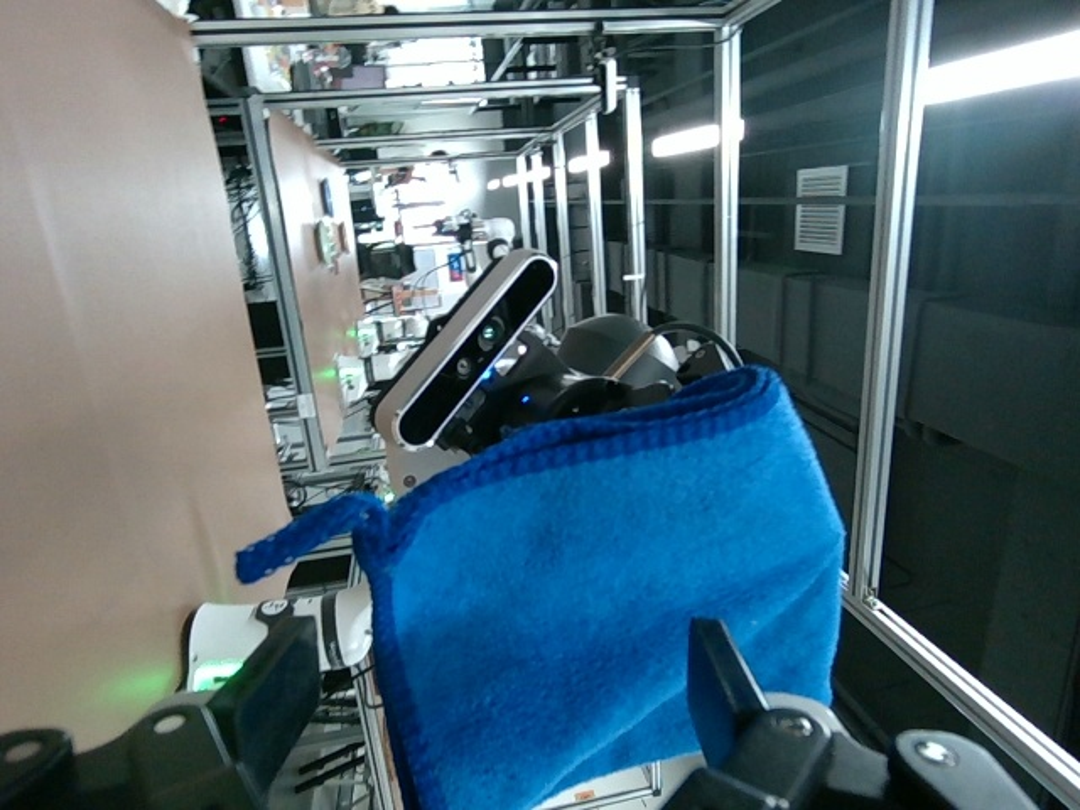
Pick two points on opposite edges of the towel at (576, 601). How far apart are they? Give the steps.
True span ≈ 14.3 cm
Edges: (376, 675), (834, 507)
Apparent span = √((834 − 376)² + (675 − 507)²) = 488 px
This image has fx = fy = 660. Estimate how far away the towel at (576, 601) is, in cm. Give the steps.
Distance = focal length × true span ÷ apparent span = 660 × 14.3 ÷ 488 = 19.3 cm
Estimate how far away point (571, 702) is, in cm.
17.4
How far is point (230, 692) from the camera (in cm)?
11.7
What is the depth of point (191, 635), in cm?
93.0
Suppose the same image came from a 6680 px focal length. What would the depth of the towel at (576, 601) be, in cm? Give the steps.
Distance = focal length × true span ÷ apparent span = 6680 × 14.3 ÷ 488 = 195.7 cm
